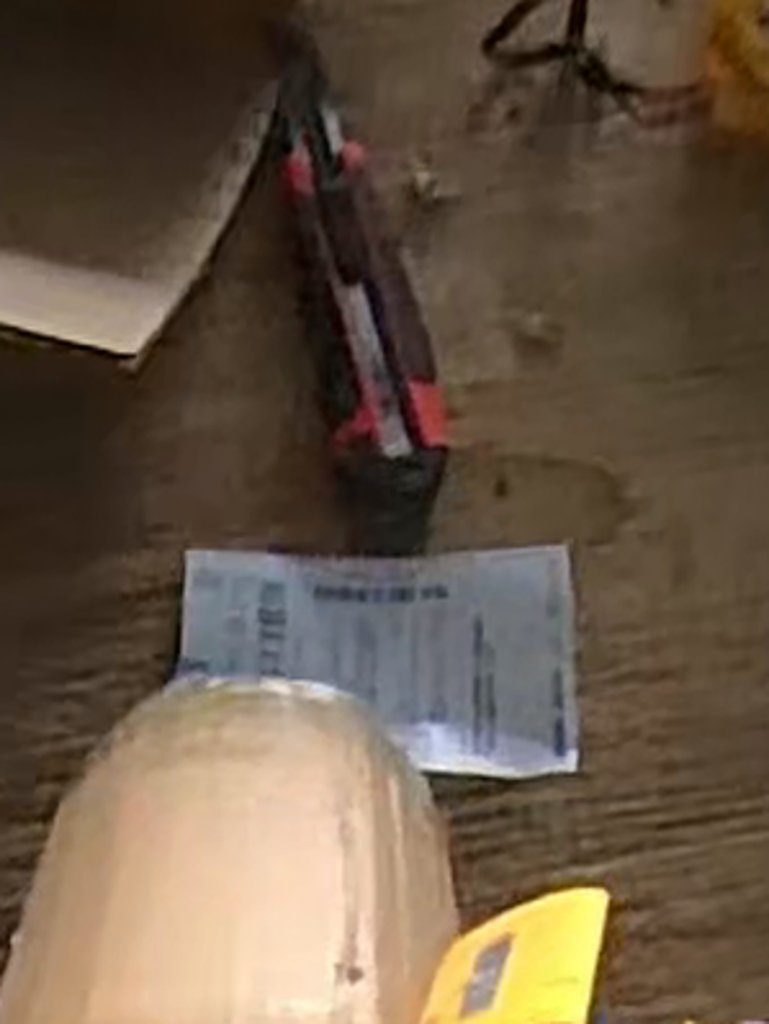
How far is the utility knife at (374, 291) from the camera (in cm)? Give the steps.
Edge pixels: (308, 36), (414, 553)
Real size parallel to the image plane: about 18.0 cm
Apparent size = sqrt((414 - 308)^2 + (553 - 36)^2) = 528 px
Focal length: about 1960 px
Depth = focal length * real size / apparent size = 1960 * 18.0 / 528 = 66.8 cm
